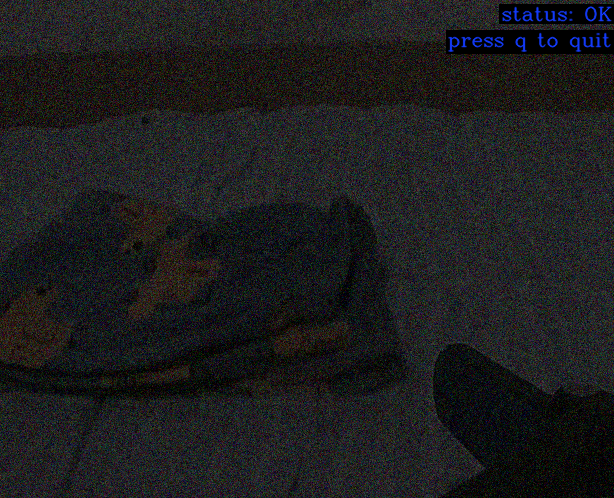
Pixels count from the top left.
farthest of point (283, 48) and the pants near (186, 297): point (283, 48)
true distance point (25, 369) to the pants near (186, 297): 9.6cm
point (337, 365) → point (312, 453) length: 5.2cm
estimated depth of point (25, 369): 30.9cm
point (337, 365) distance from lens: 32.3cm
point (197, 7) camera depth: 148.1cm
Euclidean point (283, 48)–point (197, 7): 24.6cm
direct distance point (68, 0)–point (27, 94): 45.7cm
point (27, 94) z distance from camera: 117.2cm
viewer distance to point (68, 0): 150.0cm
